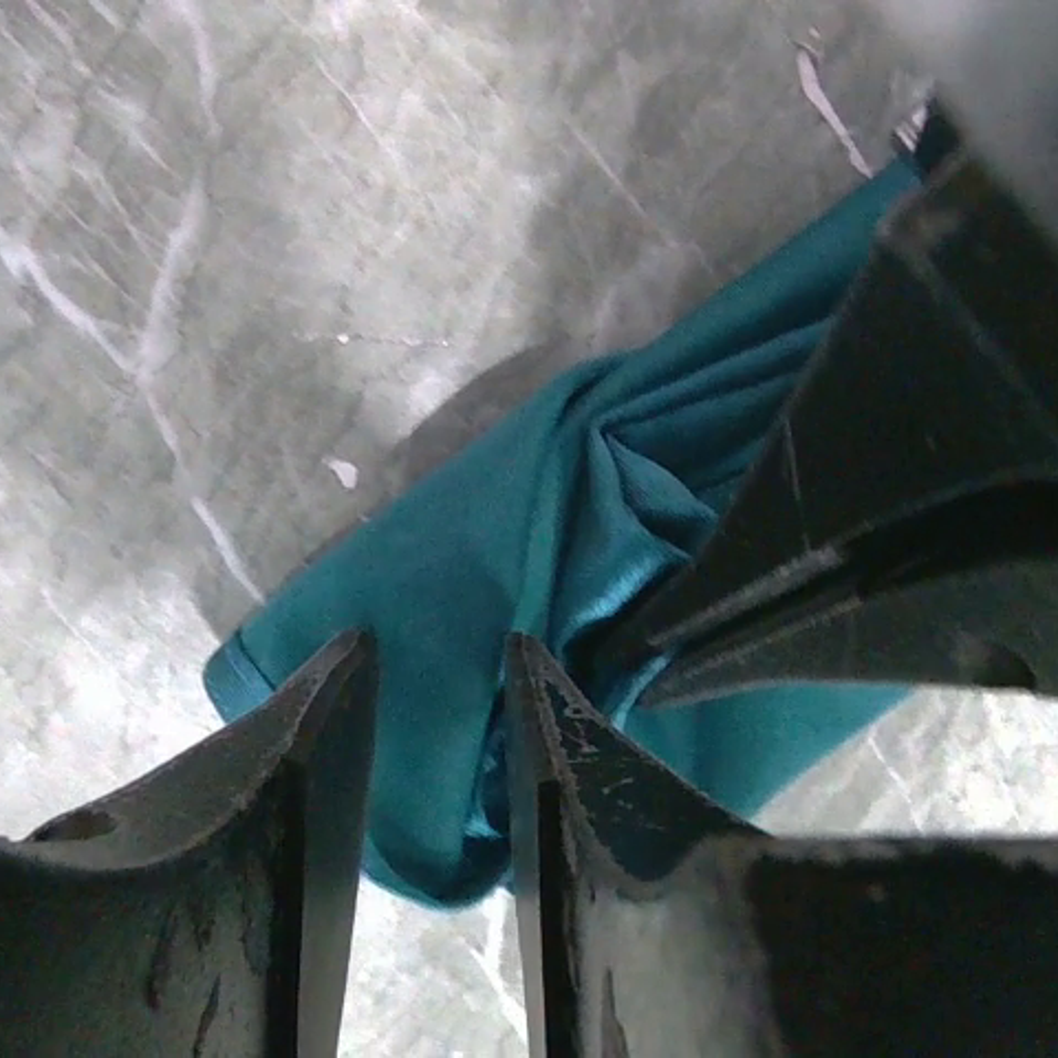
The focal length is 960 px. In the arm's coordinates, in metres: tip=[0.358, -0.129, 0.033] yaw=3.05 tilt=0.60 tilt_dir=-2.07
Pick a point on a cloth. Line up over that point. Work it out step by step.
Cloth: at (560, 516)
Spot straight below the gripper: (435, 638)
Gap right in the image: about 0.021 m
Gap up in the image: about 0.018 m
Image right, in the arm's axes = (cos(yaw), sin(yaw)) = (cos(3.05), sin(3.05)) = (-0.996, 0.091)
Image up, in the arm's axes = (-sin(yaw), cos(yaw)) = (-0.091, -0.996)
Move = gap right * image right + gap up * image up = 0.021 * (-0.996, 0.091) + 0.018 * (-0.091, -0.996) = (-0.023, -0.016) m
Target = tip + move = (0.358, -0.129) + (-0.023, -0.016) = (0.335, -0.145) m
Length of the move = sqrt((-0.023)^2 + (-0.016)^2) = 0.028 m
Lined up already (within 0.02 m)? 0.028 >= 0.02, so no
